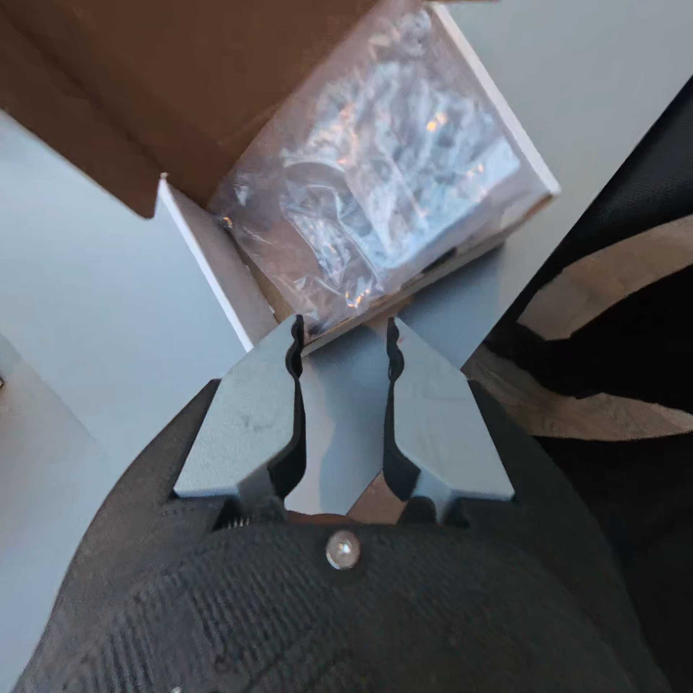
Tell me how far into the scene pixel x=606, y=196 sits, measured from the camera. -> Estimated at 17.5 cm.
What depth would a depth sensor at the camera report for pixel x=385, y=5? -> Depth: 11.9 cm.
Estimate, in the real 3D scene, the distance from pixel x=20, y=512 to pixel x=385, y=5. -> They're about 38.2 cm apart.
